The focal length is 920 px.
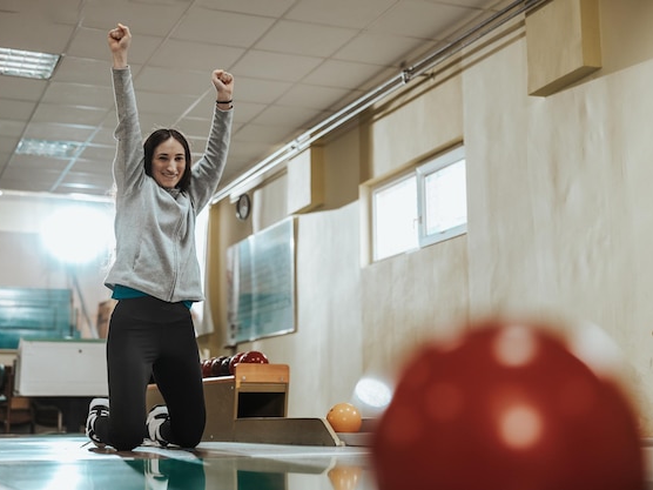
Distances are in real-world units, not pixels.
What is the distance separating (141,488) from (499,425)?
47.0 inches

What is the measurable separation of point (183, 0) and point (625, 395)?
5.49 m

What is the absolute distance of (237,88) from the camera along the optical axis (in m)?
7.68

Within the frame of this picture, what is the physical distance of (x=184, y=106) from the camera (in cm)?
814

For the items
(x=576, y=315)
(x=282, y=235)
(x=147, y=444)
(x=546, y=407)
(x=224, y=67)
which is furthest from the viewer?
(x=282, y=235)

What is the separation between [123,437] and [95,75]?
4.56 m

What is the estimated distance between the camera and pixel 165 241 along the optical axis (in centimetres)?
347

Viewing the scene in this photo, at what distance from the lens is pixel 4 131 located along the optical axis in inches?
343

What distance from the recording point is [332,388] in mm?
8010

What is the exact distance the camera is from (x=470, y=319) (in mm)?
6035

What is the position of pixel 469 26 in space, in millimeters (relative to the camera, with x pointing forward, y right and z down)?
(6395, 987, -1511)

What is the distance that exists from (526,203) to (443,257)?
1.04 metres

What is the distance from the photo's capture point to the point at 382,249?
7.70 meters

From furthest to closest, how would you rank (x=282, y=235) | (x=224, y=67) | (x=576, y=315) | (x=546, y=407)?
(x=282, y=235) → (x=224, y=67) → (x=576, y=315) → (x=546, y=407)

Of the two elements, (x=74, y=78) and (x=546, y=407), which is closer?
(x=546, y=407)

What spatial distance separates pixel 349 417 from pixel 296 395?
4247mm

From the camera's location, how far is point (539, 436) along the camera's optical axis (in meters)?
0.90

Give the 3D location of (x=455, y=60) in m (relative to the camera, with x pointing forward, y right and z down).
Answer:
(6.53, 0.91, -1.30)

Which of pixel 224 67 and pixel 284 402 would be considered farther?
pixel 224 67

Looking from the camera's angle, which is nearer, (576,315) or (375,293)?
(576,315)

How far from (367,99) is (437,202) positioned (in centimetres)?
118

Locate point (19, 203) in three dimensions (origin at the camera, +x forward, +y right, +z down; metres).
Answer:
(11.40, -3.81, -0.51)

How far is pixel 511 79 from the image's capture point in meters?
5.88
